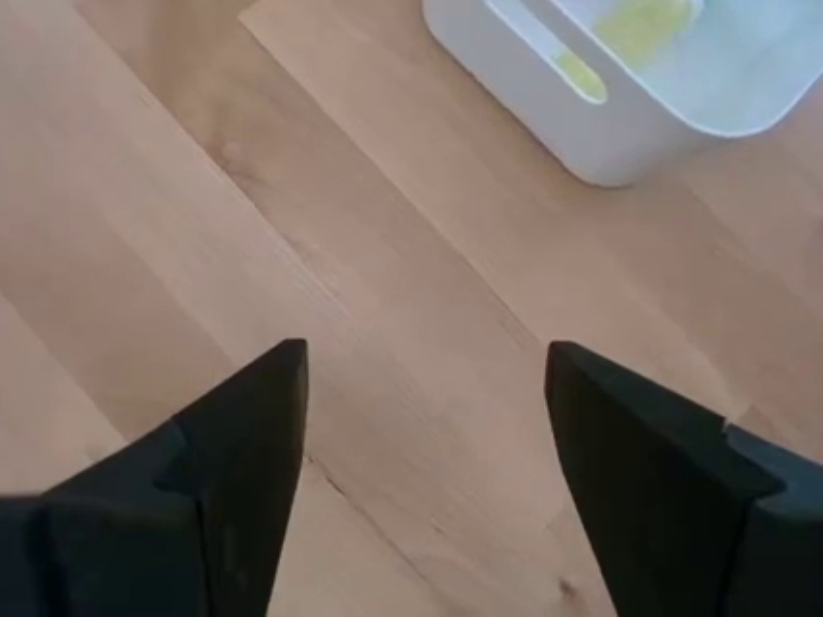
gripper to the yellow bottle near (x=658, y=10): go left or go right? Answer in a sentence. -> From the hand's current position, the yellow bottle near (x=658, y=10) is to the right.
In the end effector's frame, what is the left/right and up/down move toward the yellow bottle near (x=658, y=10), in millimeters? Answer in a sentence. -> The alignment correction needed for the yellow bottle near (x=658, y=10) in gripper coordinates is 102 mm right and 66 mm up.
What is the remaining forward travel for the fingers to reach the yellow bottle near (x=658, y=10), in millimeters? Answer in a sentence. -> Ignoring sideways offset, the yellow bottle near (x=658, y=10) is ahead of the fingertips along the approach axis by 178 mm.
